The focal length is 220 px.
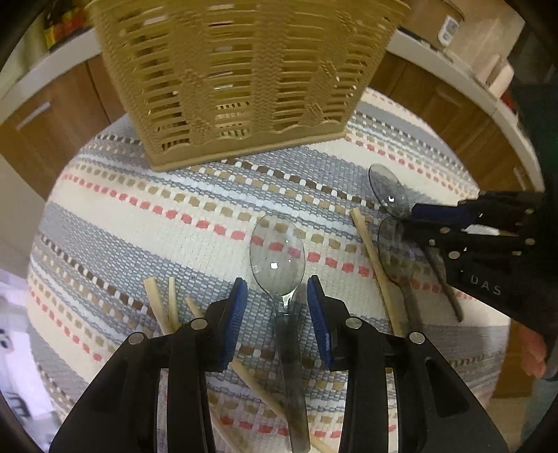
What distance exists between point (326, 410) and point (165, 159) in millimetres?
219

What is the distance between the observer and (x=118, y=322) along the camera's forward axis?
0.108 metres

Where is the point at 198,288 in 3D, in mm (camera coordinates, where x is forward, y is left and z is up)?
(127, 51, -36)

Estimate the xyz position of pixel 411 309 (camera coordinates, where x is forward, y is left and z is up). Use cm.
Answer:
(13.7, -10.4, -6.2)

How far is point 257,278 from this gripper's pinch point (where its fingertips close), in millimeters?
14

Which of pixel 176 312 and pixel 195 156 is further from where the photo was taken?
pixel 195 156

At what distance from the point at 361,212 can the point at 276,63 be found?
12.5 cm

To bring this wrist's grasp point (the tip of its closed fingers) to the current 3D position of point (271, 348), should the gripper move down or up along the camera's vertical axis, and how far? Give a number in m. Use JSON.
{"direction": "down", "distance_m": 0.038}

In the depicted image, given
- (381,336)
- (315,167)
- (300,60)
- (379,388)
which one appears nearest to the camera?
(379,388)

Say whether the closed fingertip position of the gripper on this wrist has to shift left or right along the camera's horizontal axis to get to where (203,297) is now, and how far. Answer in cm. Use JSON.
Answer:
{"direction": "left", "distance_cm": 4.7}

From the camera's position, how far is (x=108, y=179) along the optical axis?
0.144 m

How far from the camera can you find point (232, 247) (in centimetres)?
13.9

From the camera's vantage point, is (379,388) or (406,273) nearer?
(379,388)

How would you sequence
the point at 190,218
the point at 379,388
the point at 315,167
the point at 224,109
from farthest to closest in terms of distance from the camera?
the point at 315,167, the point at 190,218, the point at 224,109, the point at 379,388

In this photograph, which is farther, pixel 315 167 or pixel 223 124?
pixel 315 167

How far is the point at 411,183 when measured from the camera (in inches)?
7.22

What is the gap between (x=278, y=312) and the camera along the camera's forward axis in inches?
4.98

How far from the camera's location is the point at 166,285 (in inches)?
4.89

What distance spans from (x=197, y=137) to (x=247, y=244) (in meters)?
0.085

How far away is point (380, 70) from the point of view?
308 millimetres

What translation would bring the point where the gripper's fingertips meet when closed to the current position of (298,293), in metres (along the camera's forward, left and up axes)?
(0.003, -0.013, -0.005)

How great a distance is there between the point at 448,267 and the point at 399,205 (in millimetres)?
94

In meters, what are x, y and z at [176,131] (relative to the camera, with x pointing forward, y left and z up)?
(0.125, 0.071, 0.069)

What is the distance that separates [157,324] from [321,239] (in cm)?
12.7

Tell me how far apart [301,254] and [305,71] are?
0.123m

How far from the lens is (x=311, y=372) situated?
0.115 m

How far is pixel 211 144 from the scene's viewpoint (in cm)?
14.7
